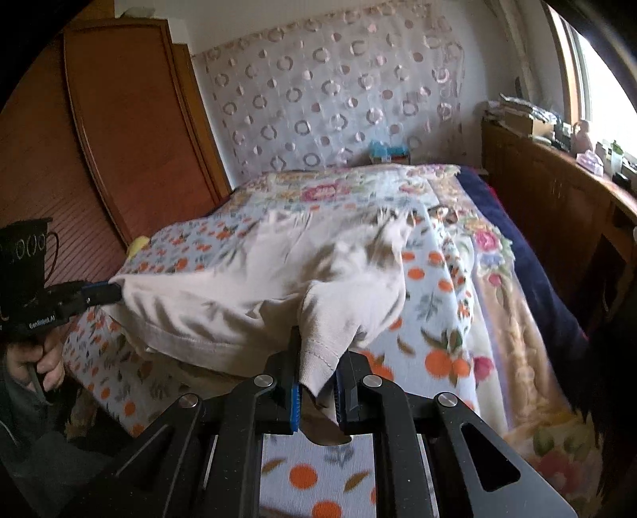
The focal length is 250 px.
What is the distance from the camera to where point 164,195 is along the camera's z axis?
1.066 meters

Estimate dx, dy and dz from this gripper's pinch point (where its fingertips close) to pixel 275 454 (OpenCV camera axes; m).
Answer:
(-0.030, 0.093, 0.020)

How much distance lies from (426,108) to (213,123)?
192.2cm

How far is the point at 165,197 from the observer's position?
42.35 inches

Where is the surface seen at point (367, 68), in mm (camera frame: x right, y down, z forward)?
(413, -1627, 1470)

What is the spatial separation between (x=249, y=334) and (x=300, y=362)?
59mm

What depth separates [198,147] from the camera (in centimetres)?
125.9

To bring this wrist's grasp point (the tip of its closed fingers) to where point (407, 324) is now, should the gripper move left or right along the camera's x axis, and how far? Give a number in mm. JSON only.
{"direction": "right", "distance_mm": 78}

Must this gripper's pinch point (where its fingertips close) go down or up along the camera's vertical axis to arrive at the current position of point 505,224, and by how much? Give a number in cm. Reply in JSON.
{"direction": "up", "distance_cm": 21.7}

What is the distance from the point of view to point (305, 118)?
1857 millimetres

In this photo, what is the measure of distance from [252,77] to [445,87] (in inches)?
63.47

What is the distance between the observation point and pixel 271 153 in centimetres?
212.3

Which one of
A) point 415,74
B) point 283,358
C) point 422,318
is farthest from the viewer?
point 415,74

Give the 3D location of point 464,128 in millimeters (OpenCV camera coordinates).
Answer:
(1230, -1218, 1565)

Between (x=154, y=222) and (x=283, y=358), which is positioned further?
(x=154, y=222)

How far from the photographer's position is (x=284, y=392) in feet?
0.266

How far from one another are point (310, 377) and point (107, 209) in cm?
108.2

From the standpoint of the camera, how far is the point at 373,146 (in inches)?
74.77

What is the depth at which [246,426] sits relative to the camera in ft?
0.203

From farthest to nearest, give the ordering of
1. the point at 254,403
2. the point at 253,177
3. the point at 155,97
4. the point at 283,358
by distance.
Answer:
the point at 253,177 → the point at 155,97 → the point at 283,358 → the point at 254,403

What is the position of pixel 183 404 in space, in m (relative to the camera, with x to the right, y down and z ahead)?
(-0.044, 0.043, 0.069)

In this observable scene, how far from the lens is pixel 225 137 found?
2065mm

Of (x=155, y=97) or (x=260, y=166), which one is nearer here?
(x=155, y=97)

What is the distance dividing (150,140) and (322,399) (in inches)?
52.55

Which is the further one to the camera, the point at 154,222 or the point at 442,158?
the point at 442,158

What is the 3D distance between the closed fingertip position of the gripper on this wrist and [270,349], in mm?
29

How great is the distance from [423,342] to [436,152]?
2133mm
